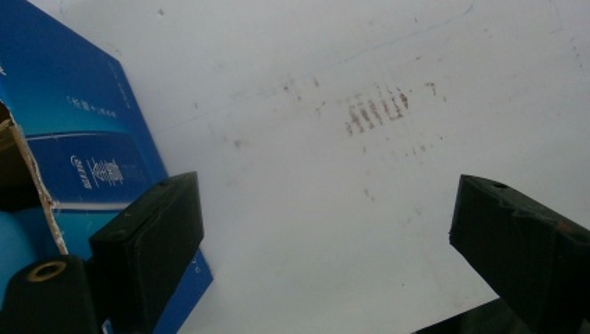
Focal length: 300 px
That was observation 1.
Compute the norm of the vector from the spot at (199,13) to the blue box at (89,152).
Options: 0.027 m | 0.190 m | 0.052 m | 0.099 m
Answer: 0.190 m
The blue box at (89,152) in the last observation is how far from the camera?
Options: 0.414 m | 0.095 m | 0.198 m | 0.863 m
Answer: 0.198 m
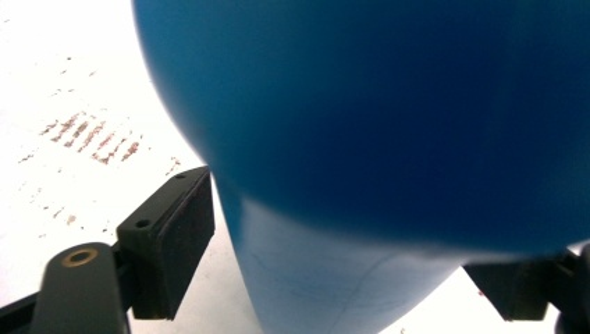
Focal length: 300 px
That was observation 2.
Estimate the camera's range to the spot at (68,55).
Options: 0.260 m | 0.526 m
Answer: 0.260 m
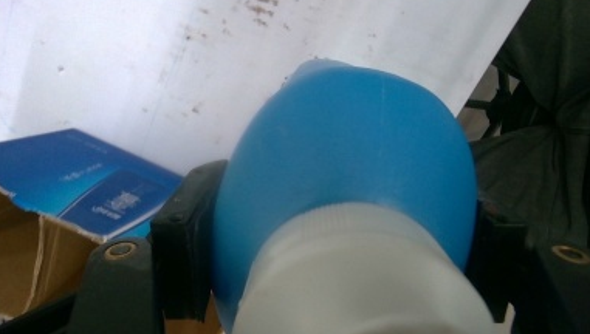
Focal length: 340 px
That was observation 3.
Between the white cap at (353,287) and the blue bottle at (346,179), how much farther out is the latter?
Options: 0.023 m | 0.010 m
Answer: 0.023 m
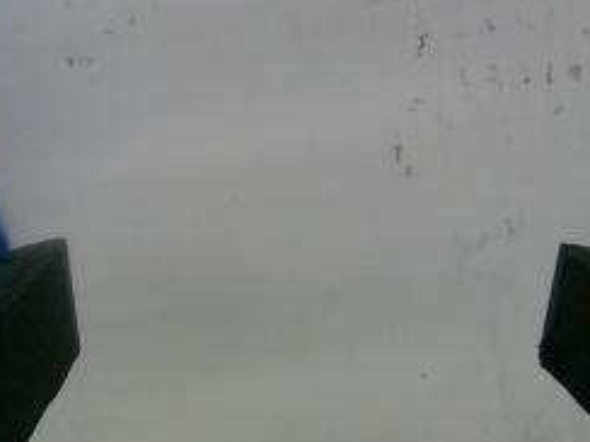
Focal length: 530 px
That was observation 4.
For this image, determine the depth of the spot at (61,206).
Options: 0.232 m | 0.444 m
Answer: 0.232 m
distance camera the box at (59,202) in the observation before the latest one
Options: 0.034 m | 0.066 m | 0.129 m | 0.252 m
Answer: 0.252 m
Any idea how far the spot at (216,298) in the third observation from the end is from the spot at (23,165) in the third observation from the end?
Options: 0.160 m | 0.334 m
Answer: 0.160 m
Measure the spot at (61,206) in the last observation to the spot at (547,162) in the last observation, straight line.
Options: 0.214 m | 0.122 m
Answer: 0.214 m
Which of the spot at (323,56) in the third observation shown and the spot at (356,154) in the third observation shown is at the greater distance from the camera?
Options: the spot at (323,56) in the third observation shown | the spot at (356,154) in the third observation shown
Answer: the spot at (323,56) in the third observation shown
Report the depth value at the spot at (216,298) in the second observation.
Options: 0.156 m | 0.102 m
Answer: 0.156 m
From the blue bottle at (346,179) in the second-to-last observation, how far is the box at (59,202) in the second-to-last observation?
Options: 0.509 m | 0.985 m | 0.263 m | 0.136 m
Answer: 0.263 m
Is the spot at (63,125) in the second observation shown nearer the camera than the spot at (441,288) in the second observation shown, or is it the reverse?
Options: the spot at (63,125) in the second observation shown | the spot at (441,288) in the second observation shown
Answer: the spot at (441,288) in the second observation shown
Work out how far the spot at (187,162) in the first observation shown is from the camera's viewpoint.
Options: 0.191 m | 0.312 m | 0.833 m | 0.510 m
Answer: 0.312 m
